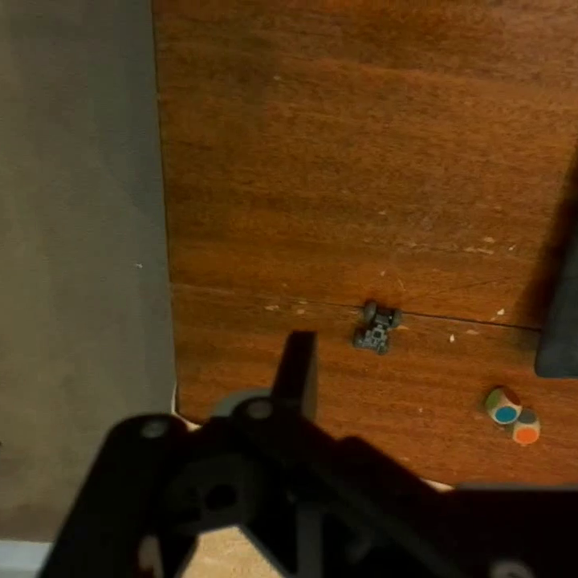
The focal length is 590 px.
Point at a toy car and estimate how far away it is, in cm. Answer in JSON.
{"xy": [377, 331], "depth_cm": 41.1}
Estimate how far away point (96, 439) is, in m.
1.599
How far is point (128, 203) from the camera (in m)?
1.234
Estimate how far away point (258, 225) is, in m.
0.387
